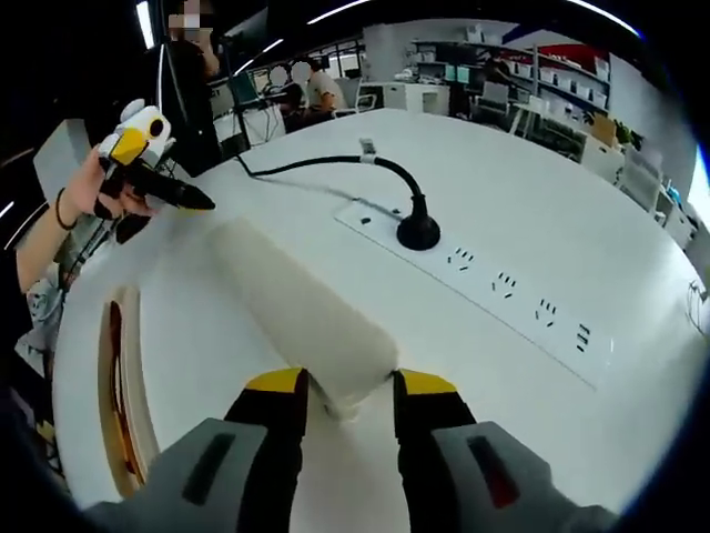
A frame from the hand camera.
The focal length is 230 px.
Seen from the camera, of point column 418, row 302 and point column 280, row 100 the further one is point column 280, row 100.
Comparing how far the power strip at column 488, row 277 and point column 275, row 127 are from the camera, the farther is point column 275, row 127.
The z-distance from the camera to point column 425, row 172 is 28.7 cm.
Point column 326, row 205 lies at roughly 25.1 cm from the camera.
